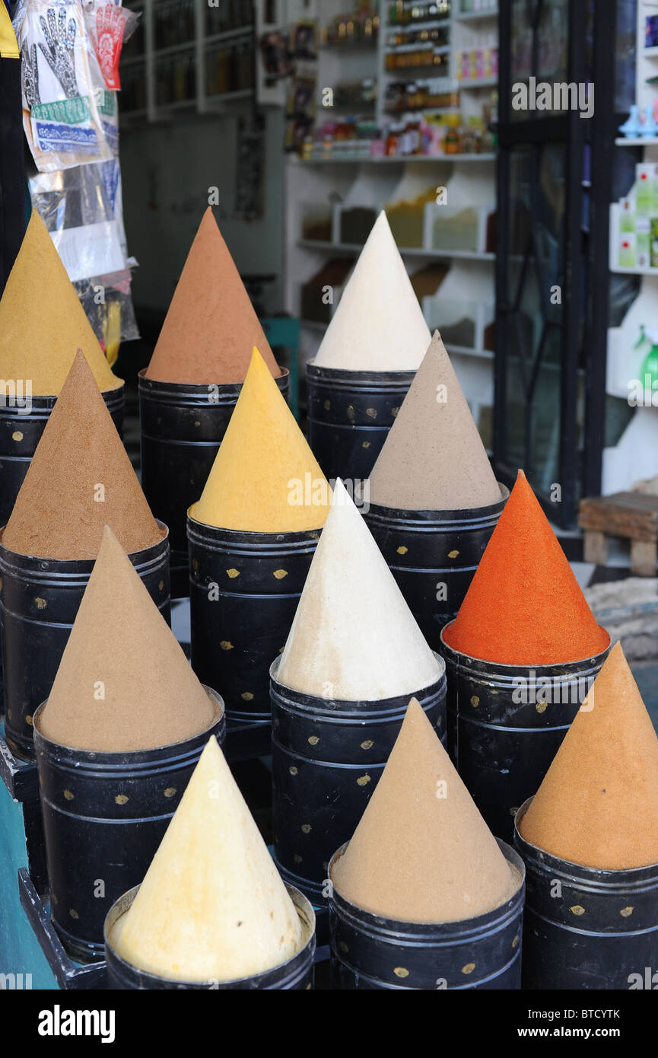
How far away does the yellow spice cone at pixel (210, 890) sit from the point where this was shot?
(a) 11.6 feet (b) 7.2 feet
(b) 7.2 feet
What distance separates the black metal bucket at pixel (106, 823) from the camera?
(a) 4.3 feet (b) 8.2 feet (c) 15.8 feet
(b) 8.2 feet
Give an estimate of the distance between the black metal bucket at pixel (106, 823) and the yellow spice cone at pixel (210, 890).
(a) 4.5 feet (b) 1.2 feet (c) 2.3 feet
(b) 1.2 feet
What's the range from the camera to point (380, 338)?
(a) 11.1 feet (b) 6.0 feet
(a) 11.1 feet
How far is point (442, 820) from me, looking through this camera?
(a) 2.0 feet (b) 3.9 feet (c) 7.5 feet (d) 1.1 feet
(c) 7.5 feet
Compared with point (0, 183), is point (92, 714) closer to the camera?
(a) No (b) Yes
(b) Yes
